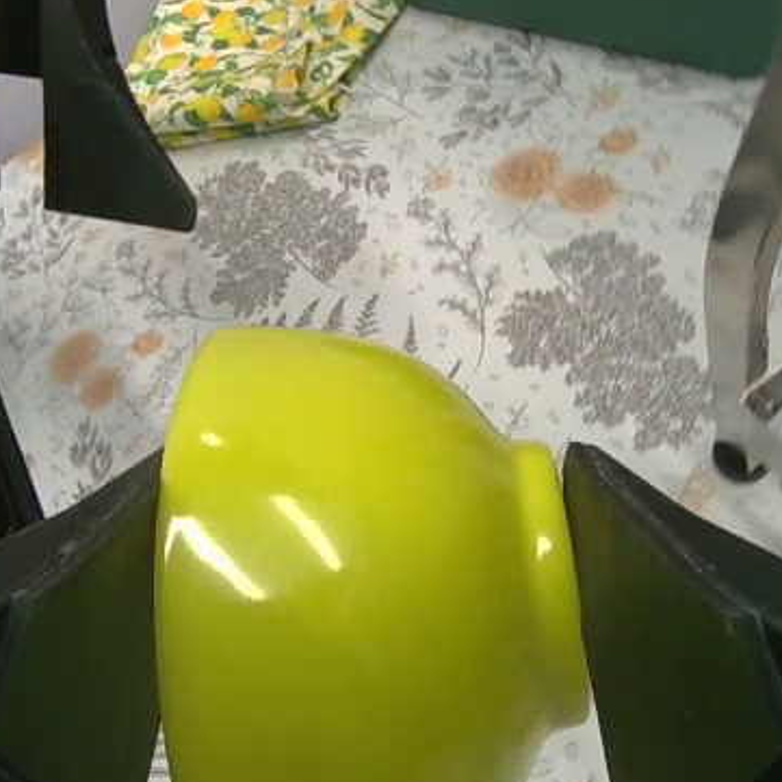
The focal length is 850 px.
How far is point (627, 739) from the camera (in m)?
0.112
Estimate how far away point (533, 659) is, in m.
0.130
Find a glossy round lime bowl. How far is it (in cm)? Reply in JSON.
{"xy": [373, 666], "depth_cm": 11.5}
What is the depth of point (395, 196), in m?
0.515
